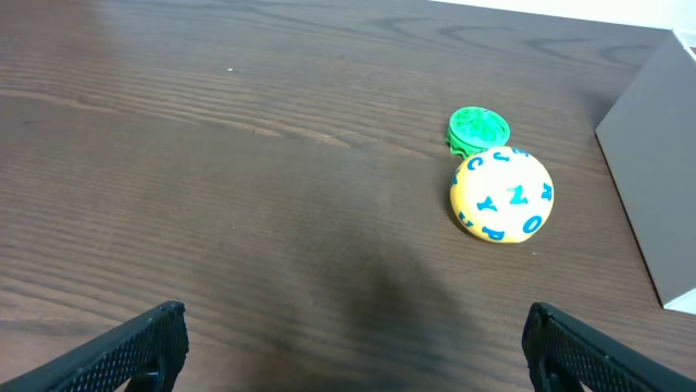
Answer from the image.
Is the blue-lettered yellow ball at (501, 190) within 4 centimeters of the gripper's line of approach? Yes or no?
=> no
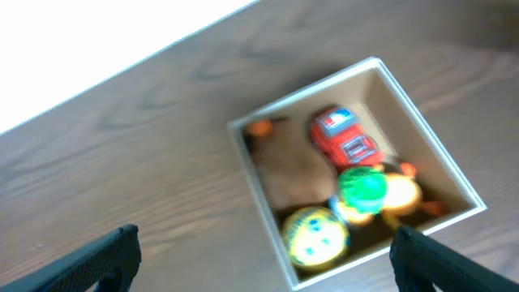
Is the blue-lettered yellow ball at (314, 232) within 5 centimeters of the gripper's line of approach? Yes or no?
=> no
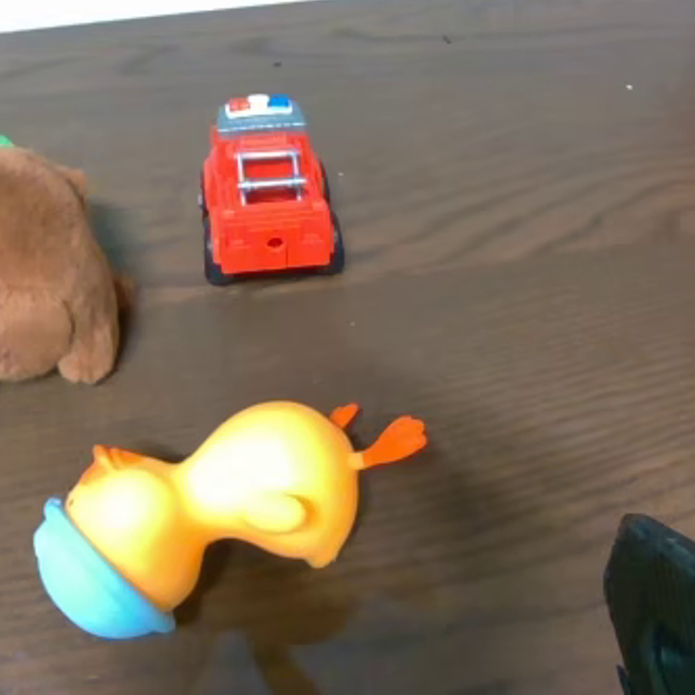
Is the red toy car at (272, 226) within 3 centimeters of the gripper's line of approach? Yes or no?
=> yes
